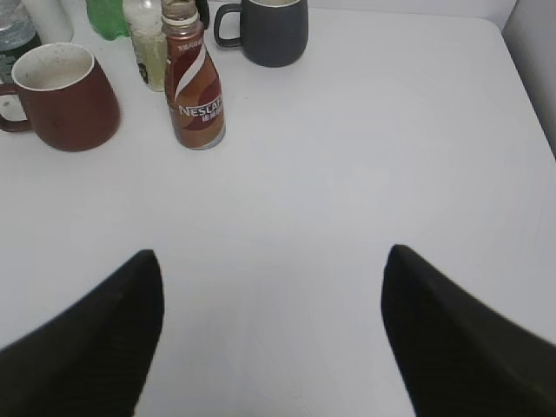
Operator: To drag the bottle seen at 194,90 away from the cup, should I pull it rightward in the picture?
Robot: yes
Operator: Between the bottle seen at 194,90 and the cup, which would min() with key set to pixel x return, the cup or the bottle seen at 194,90?
Robot: the cup
